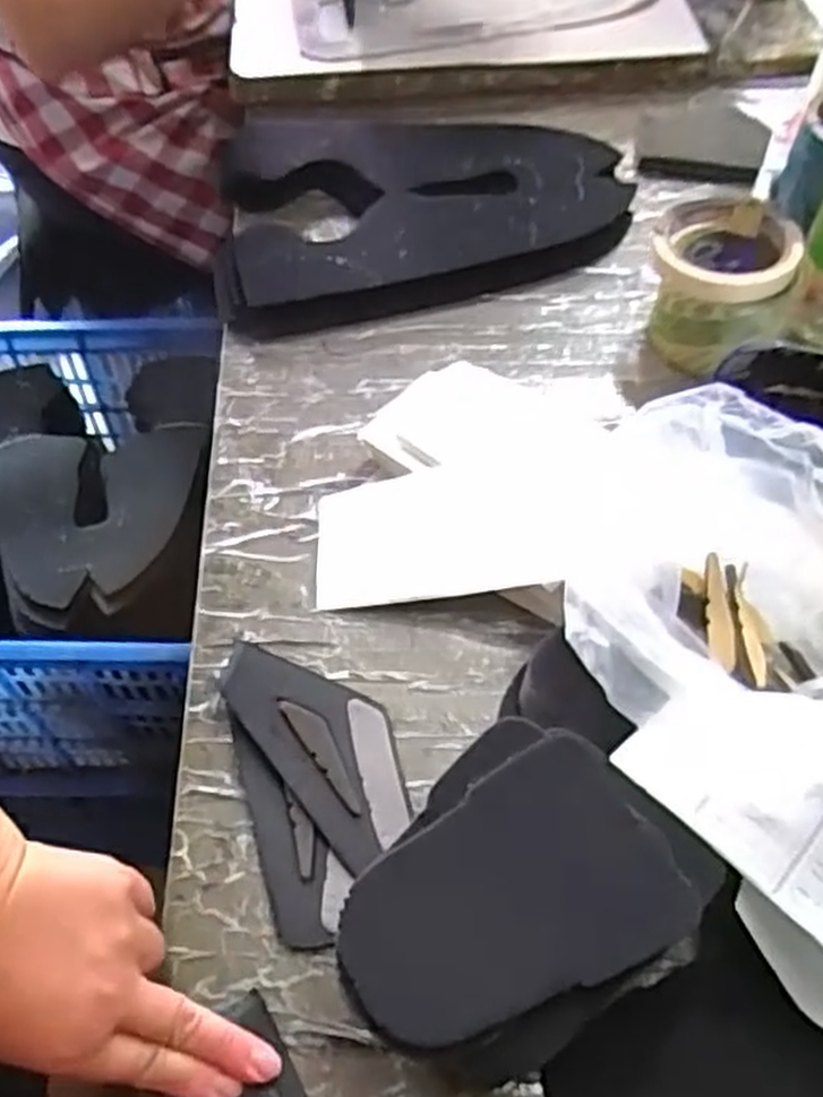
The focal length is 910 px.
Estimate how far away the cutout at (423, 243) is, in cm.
74.5
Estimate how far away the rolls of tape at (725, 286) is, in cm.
63.1
